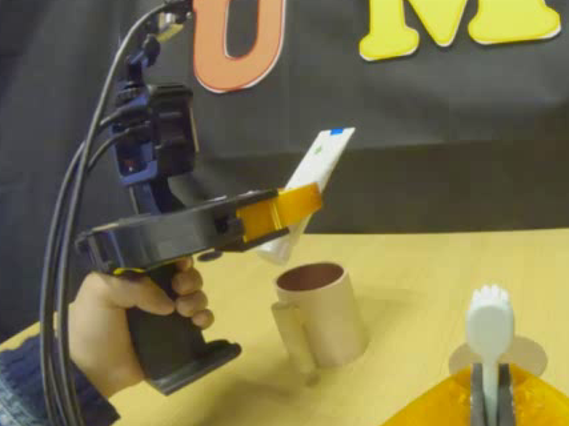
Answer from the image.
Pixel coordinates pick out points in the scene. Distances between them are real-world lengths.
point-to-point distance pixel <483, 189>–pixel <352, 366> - 453 millimetres
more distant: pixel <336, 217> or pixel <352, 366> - pixel <336, 217>
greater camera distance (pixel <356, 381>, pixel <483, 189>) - pixel <483, 189>
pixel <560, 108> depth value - 547 millimetres
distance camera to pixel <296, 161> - 897 millimetres
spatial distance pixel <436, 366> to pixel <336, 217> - 549 millimetres
